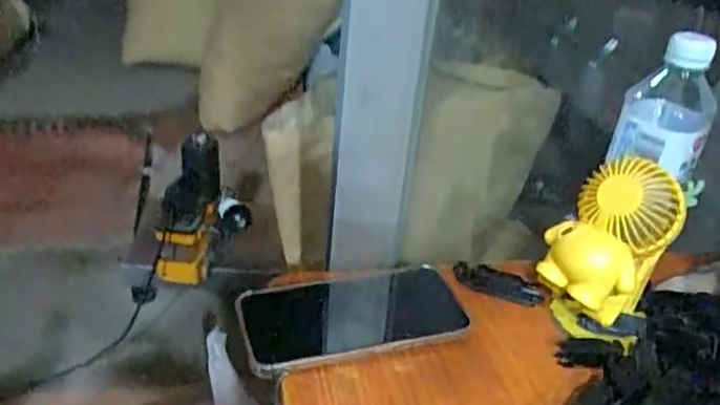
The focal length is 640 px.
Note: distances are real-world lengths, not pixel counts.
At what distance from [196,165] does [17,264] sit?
51.7cm

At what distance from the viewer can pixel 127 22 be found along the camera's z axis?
2.239m

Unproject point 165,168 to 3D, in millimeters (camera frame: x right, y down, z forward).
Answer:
(-618, -108, 2036)

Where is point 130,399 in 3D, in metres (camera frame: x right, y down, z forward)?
(-0.440, 0.377, 1.230)

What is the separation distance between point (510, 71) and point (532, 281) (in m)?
0.388

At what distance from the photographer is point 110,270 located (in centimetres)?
134.4

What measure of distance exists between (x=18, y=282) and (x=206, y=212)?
0.490 m

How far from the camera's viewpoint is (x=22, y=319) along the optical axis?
1.384m

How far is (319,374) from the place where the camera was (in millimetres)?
447

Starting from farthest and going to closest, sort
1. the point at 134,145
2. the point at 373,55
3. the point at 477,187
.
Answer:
the point at 134,145
the point at 477,187
the point at 373,55

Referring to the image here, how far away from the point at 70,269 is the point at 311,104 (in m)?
0.921

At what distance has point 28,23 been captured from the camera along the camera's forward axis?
2.209 meters

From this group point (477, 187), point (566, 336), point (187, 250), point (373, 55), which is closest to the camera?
point (566, 336)

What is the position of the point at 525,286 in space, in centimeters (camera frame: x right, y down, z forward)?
(13.7, 7.0, 53.1)

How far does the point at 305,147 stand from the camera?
798mm

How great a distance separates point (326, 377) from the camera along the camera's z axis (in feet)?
1.467

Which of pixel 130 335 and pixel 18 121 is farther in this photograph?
pixel 18 121

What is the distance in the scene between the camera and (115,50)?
226.0 cm

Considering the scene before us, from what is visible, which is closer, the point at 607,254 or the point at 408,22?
the point at 607,254

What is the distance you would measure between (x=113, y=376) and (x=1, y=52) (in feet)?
4.244

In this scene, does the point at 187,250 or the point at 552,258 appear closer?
the point at 552,258

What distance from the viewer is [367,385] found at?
44.7 cm

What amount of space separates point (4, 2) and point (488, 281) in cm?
219.2
